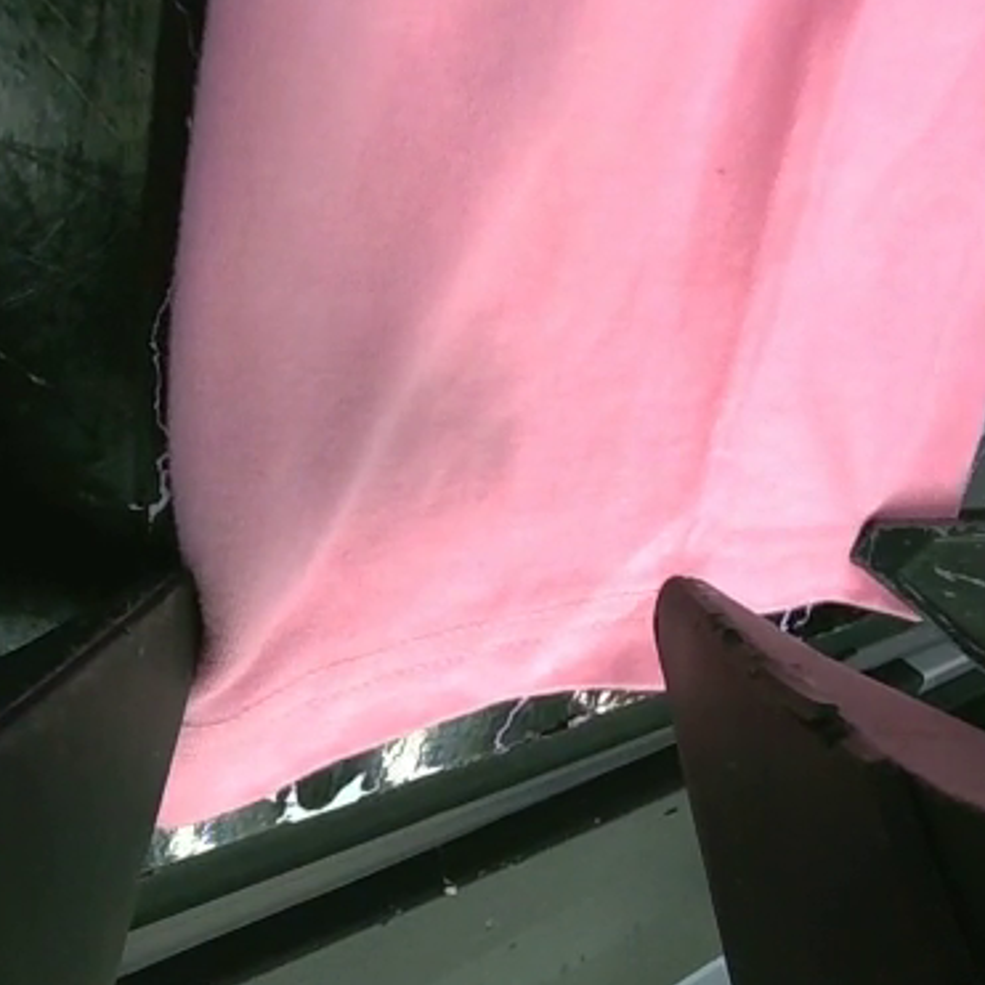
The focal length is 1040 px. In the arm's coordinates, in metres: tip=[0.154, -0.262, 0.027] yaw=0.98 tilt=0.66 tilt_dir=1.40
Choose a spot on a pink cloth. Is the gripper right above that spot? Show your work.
Pink cloth: at (646, 163)
Where the gripper would land: (359, 551)
Error right in the picture ≈ 0.053 m
Error up in the picture ≈ 0.050 m
Picture right, in the arm's axes = (cos(yaw), sin(yaw)) = (cos(0.98), sin(0.98)) = (0.557, 0.830)
Picture up, in the arm's axes = (-sin(yaw), cos(yaw)) = (-0.830, 0.557)
Move = error right × picture right + error up × picture up = 0.053 × (0.557, 0.830) + 0.050 × (-0.830, 0.557) = (-0.012, 0.072) m
New position = tip + move = (0.154, -0.262) + (-0.012, 0.072) = (0.142, -0.190) m
Distance to move = √((-0.012)² + 0.072²) = 0.073 m
Lined up (within 0.02 m)? 0.073 ≥ 0.02, so no
